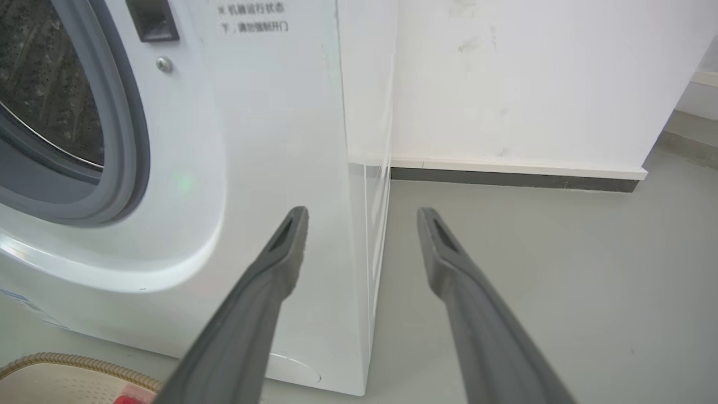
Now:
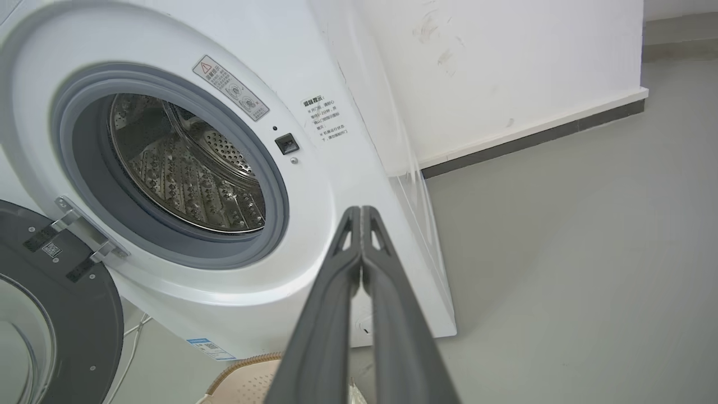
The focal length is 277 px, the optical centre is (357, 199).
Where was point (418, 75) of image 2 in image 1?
[429, 54]
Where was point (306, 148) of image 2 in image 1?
[191, 43]
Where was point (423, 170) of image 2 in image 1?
[392, 169]
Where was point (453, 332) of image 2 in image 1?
[361, 391]
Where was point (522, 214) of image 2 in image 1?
[483, 259]
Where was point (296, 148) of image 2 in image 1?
[171, 37]
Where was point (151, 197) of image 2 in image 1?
out of view
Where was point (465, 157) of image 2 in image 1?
[441, 172]
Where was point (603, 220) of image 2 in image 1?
[567, 299]
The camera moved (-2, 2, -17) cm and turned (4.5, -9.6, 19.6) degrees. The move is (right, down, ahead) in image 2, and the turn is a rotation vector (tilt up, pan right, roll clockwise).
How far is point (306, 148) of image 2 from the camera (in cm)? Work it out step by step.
Same point in image 1: (191, 43)
Lens distortion: small
With the camera's turn undone = (191, 43) rotated by (-4.5, 9.6, -19.6) degrees = (219, 131)
Disparity in x = 219 − 306 = -87 px
Pixels from centre = 219 − 357 = -138 px
Depth = (focal length × move right − pixels from centre × move ahead) ÷ disparity = (277 × (-2) − (-138) × (-17)) ÷ (-87) = (-554 − 2346) ÷ (-87) = -2900 ÷ (-87) = 33.3 cm
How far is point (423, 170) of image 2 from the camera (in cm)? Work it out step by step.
Same point in image 1: (392, 169)
Lens distortion: small
With the camera's turn undone = (392, 169) rotated by (-4.5, 9.6, -19.6) degrees = (430, 172)
Disparity in x = 430 − 423 = 7 px, too small to triangulate
Depth by eye ≈ 100.1 cm
